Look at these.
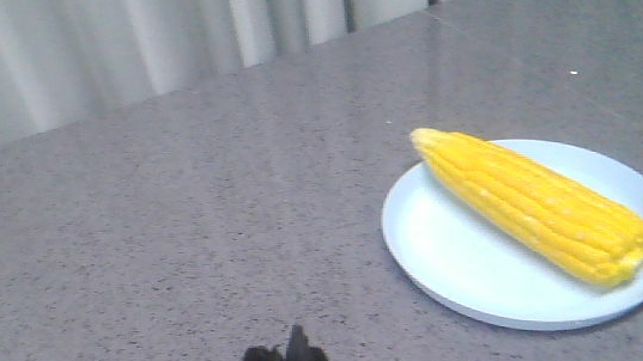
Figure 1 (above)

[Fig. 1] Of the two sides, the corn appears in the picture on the right.
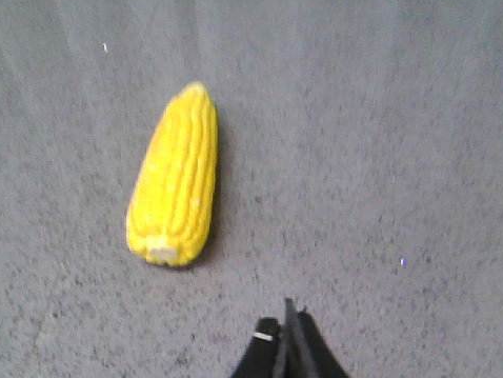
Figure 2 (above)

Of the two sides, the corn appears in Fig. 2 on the left.
